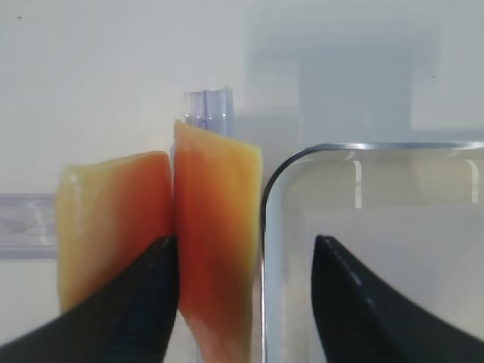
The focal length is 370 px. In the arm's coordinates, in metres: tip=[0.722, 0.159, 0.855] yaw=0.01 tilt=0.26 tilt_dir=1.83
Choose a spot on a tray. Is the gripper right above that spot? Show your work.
Tray: at (401, 203)
Spot straight below the gripper: (246, 250)
Gap right in the picture ~ 0.073 m
Gap up in the picture ~ 0.001 m
Picture right, in the arm's axes = (cos(yaw), sin(yaw)) = (cos(0.01), sin(0.01)) = (1.000, 0.010)
Picture up, in the arm's axes = (-sin(yaw), cos(yaw)) = (-0.010, 1.000)
Move = gap right * picture right + gap up * picture up = 0.073 * (1.000, 0.010) + 0.001 * (-0.010, 1.000) = (0.073, 0.002) m
New position = tip + move = (0.722, 0.159) + (0.073, 0.002) = (0.795, 0.161) m
Length of the move = sqrt(0.073**2 + 0.002**2) = 0.073 m
Lined up (within 0.02 m)? 0.073 >= 0.02, so no
